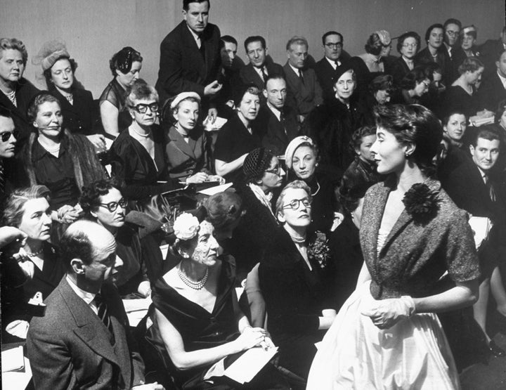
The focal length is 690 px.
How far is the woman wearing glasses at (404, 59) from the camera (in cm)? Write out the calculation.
Endpoints: (412, 31), (398, 84)
Physical size: about 33.1 cm
Size in the image = sqrt((412 - 398)^2 + (84 - 31)^2) = 55 px
Depth = focal length * physical size / size in the image = 690 * 33.1 / 55 = 415.3 cm
